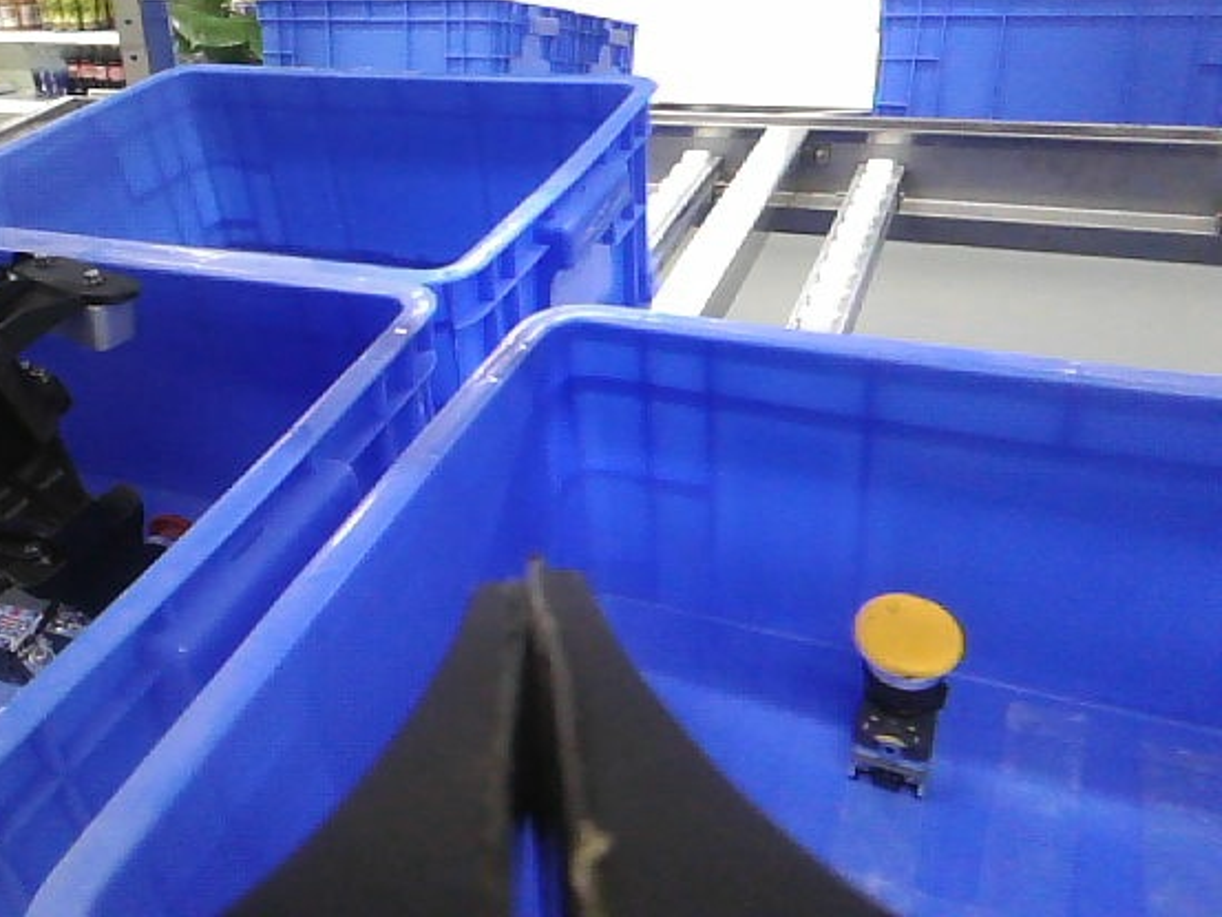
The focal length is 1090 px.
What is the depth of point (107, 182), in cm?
83.1
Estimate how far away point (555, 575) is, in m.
0.12
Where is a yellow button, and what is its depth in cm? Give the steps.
Location: (909, 635)
Endpoints: (856, 635), (964, 635)
Apparent span = 964 − 856 = 108 px
Actual span ≈ 3.8 cm
Depth = focal length × actual span / apparent span = 1090 × 3.8 / 108 = 38.4 cm
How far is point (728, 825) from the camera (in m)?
0.07
